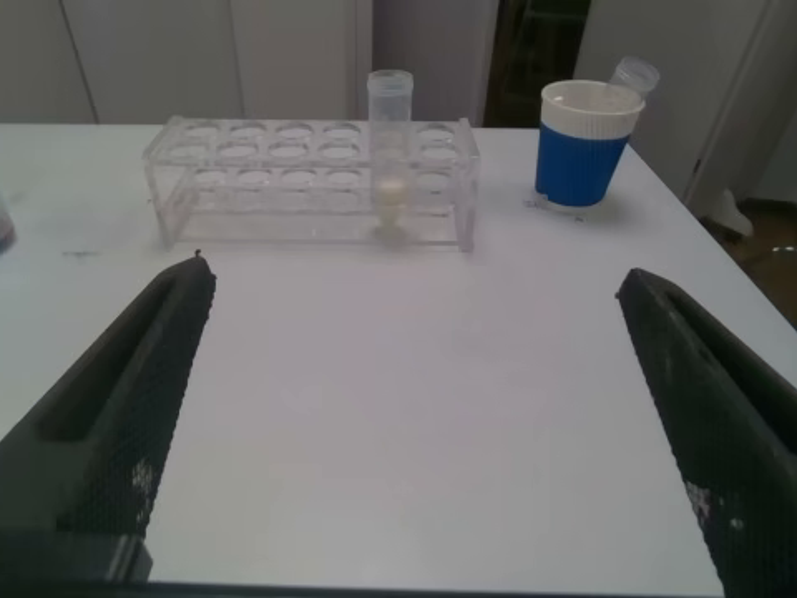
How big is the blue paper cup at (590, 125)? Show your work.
True span ≈ 10.3 cm
Edges: (585, 207), (594, 82)
Span in pixels = sqrt((594 - 585)^2 + (207 - 82)^2) = 125 px
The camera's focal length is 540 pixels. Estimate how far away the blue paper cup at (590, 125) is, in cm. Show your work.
Depth = focal length * true span / span in pixels = 540 * 10.3 / 125 = 44.5 cm
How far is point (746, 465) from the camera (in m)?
0.078
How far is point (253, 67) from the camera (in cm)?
125.4
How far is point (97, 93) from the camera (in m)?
1.363
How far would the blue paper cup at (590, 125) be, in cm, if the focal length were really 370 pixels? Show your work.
Depth = focal length * true span / span in pixels = 370 * 10.3 / 125 = 30.5 cm
